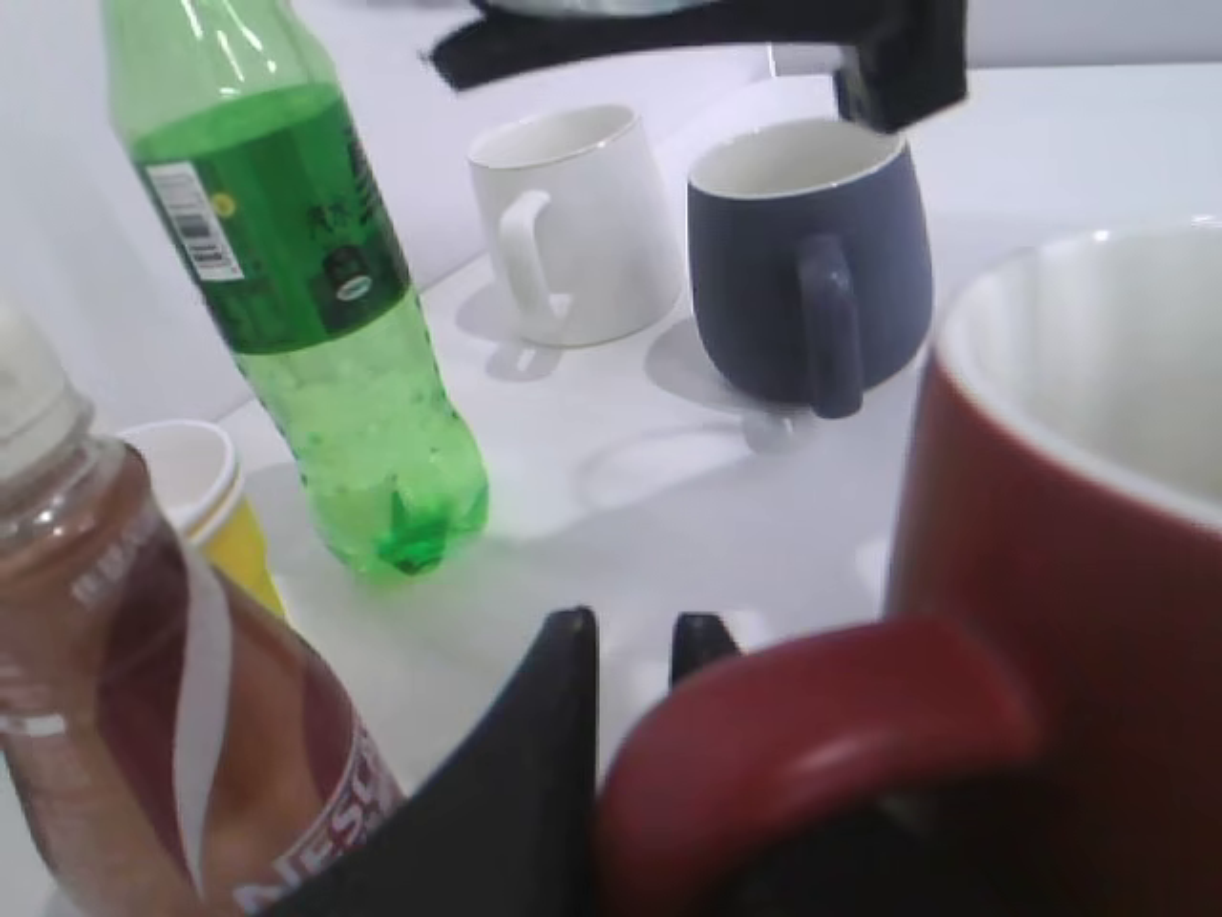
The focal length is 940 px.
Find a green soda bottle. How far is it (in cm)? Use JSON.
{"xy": [231, 119], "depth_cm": 24.0}
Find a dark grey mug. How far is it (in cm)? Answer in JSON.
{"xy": [812, 276], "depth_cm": 29.9}
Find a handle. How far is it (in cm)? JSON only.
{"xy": [791, 734], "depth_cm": 6.8}
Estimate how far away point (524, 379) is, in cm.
41.0
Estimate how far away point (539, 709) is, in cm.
9.1
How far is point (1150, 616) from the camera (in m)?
0.068
